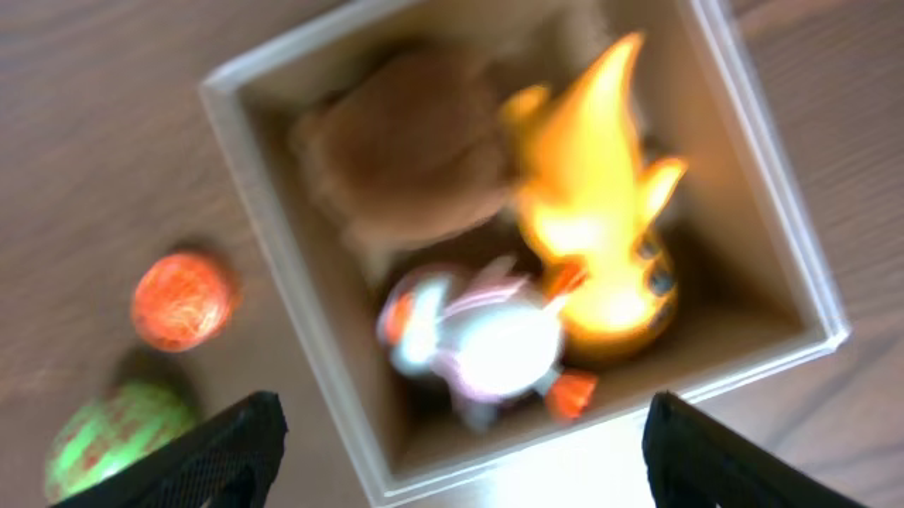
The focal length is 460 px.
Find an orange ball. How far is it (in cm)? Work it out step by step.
Pixel: (184, 302)
Edge pixels: (155, 262), (206, 339)
Apparent span = sqrt((206 - 155)**2 + (339 - 262)**2) = 92 px
Physical span ~ 5.4 cm
Distance from the camera = focal length * physical span / apparent span = 460 * 5.4 / 92 = 27.0 cm
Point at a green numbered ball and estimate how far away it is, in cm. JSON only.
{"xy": [130, 422], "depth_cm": 26.0}
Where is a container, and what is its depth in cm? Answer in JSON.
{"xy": [760, 322], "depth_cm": 19.4}
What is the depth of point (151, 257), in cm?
29.6
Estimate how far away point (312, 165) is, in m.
0.209
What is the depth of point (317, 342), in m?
0.192
